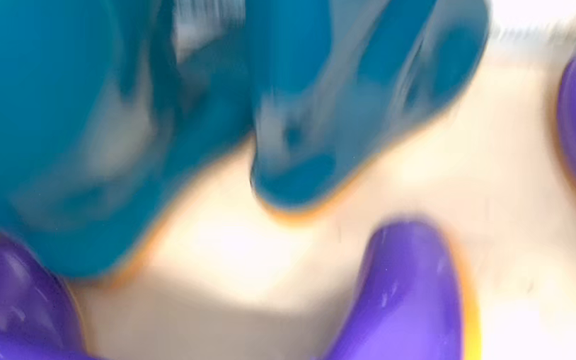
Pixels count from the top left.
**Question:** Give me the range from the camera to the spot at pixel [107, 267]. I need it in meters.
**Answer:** around 0.301 meters

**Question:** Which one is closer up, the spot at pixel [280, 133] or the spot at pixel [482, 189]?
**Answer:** the spot at pixel [280, 133]

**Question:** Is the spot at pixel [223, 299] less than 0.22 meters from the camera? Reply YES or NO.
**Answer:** NO

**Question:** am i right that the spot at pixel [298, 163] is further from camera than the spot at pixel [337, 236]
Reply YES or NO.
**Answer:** NO

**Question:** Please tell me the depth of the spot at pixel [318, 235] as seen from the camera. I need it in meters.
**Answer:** around 0.356 meters

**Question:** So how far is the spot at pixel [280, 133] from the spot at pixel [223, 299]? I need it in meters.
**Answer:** around 0.136 meters

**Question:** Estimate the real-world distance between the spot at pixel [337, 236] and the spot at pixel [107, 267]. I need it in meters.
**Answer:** around 0.165 meters

